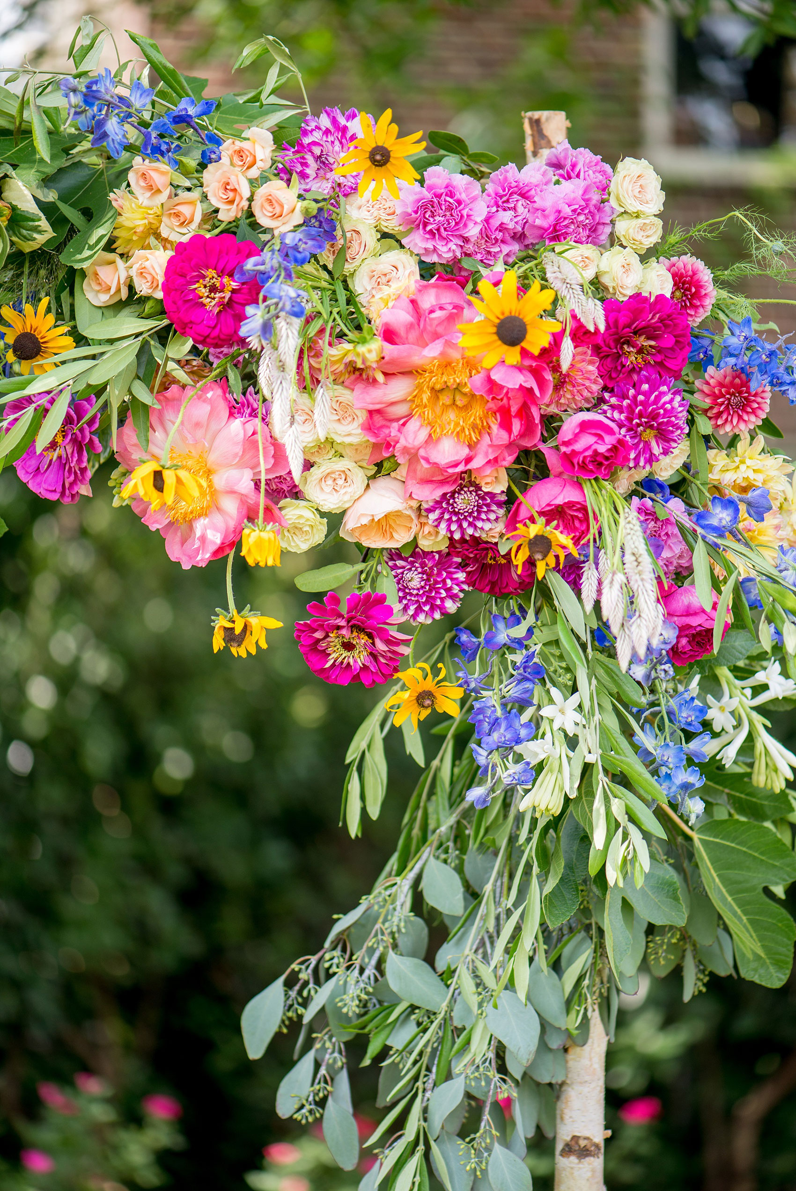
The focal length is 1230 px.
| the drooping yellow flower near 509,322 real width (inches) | 2.7 |
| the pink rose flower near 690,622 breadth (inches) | 2.1 |
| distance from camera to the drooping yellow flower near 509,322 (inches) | 30.8 |
